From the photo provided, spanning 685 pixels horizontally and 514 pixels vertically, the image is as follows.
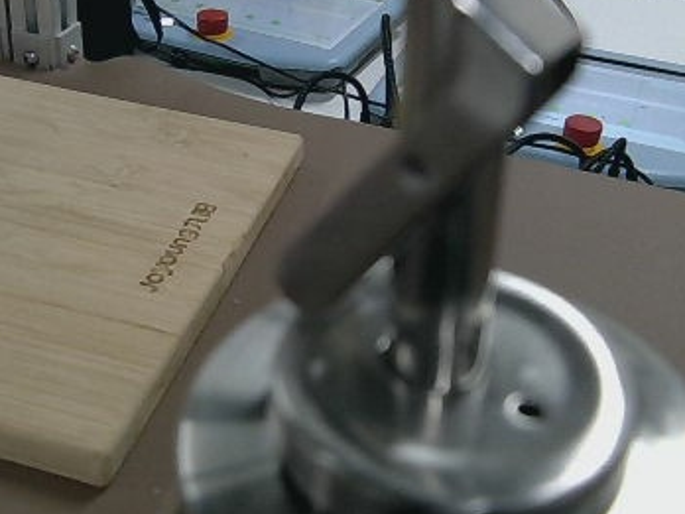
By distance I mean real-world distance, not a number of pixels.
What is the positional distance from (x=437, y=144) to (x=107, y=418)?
206 millimetres

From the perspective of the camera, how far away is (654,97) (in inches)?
31.05

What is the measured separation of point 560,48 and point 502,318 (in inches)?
2.64

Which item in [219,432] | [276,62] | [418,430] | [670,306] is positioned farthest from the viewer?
[276,62]

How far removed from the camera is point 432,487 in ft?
0.522

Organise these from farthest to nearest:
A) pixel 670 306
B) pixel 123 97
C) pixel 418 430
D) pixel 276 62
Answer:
pixel 276 62 → pixel 123 97 → pixel 670 306 → pixel 418 430

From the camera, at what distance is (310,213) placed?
45.8 cm

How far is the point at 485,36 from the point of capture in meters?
0.140

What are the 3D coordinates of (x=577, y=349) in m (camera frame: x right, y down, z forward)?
(0.047, 0.018, 0.184)

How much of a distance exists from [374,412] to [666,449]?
0.062 metres

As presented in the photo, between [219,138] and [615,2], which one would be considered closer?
[219,138]

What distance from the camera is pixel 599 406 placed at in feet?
0.570

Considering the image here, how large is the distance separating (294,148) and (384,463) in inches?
13.05

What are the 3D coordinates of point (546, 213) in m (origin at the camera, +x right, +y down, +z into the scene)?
(0.107, -0.023, 0.480)

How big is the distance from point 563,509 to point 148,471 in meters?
0.192

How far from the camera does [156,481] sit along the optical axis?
1.039 feet

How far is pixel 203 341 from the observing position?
37.4 centimetres

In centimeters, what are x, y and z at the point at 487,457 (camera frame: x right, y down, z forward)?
(2.5, 3.5, 16.3)

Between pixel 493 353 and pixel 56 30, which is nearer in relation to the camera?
pixel 493 353

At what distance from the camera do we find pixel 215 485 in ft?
0.587

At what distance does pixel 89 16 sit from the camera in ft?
2.153

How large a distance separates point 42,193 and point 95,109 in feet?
0.285

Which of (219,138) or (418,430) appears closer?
(418,430)
